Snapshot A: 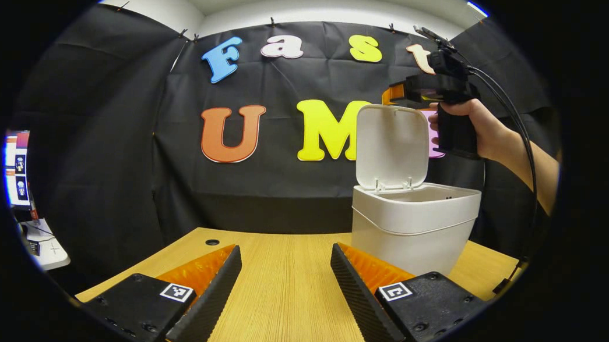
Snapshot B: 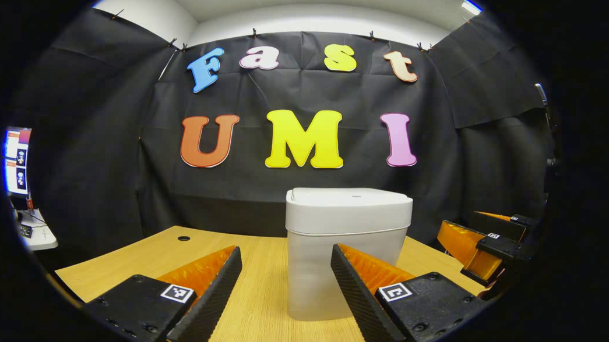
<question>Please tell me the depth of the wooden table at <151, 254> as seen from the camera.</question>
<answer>37.7 cm</answer>
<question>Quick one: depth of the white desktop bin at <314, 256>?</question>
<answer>22.8 cm</answer>
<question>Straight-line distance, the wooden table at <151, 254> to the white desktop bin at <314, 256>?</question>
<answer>53.6 cm</answer>
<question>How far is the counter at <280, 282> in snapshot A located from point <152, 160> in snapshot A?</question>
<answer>79.4 cm</answer>
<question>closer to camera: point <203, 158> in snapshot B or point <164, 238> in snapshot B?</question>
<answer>point <164, 238> in snapshot B</answer>
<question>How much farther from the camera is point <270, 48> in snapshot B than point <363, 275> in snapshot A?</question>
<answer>73.4 cm</answer>
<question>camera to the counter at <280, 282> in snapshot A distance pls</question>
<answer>37.5 cm</answer>
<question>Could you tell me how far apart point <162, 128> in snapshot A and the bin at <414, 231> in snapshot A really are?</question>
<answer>99.6 cm</answer>
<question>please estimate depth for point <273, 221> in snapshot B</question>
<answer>77.6 cm</answer>
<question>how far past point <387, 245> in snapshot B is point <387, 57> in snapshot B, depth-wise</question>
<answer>59.1 cm</answer>
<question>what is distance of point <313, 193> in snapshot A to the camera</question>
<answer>75.0 cm</answer>
